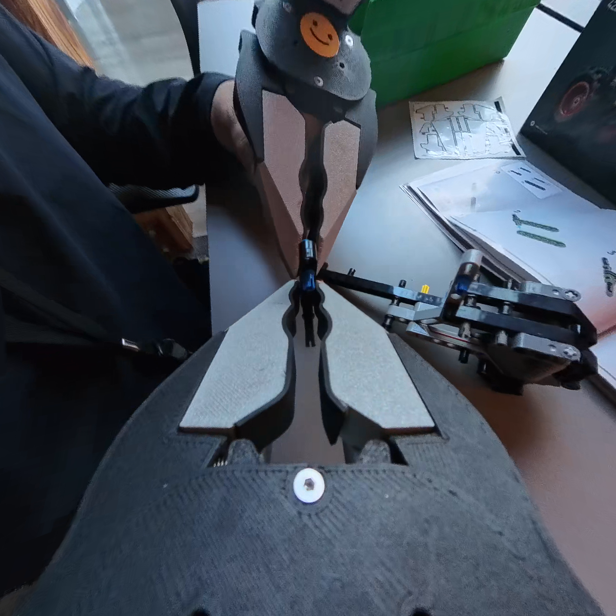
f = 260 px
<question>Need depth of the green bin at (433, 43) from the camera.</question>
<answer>Around 290 mm</answer>
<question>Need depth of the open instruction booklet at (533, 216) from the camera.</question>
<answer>Around 222 mm</answer>
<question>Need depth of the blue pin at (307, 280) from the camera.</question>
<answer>Around 128 mm</answer>
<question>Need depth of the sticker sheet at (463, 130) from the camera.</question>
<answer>Around 300 mm</answer>
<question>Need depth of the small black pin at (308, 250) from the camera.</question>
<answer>Around 138 mm</answer>
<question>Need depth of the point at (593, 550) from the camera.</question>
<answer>Around 131 mm</answer>
